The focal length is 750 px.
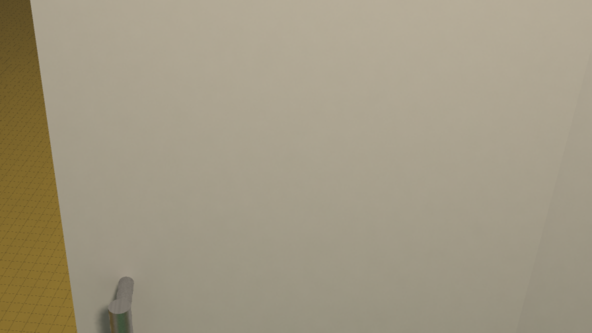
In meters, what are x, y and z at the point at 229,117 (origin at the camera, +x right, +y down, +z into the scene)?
(-0.031, -0.023, 0.355)

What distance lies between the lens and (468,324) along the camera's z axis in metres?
0.44

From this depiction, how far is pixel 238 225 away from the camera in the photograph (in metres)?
0.39

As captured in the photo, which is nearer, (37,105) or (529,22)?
(529,22)

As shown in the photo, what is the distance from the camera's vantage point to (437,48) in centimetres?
34.7

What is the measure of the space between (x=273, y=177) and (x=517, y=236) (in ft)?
0.46

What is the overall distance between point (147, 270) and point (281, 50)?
14.1 cm

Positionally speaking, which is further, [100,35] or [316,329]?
[316,329]

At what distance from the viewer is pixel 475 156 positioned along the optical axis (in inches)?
14.98

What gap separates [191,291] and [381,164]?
0.12 meters

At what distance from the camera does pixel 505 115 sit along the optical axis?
370 millimetres

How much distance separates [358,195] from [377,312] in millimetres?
82

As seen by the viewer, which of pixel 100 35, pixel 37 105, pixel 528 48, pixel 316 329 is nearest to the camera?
pixel 100 35

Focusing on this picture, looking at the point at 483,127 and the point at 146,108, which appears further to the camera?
the point at 483,127

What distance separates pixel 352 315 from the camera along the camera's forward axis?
429 mm

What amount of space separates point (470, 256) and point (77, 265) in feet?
0.69

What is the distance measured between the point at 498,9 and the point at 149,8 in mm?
155

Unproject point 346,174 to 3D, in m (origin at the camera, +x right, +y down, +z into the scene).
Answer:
(0.025, 0.004, 0.378)

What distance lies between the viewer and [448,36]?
34.5cm

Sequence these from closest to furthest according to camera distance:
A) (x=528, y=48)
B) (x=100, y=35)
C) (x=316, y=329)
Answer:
1. (x=100, y=35)
2. (x=528, y=48)
3. (x=316, y=329)

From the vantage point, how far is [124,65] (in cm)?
33.6

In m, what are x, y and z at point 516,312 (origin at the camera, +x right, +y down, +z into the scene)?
(0.129, 0.086, 0.441)

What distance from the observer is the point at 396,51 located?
34.6 centimetres
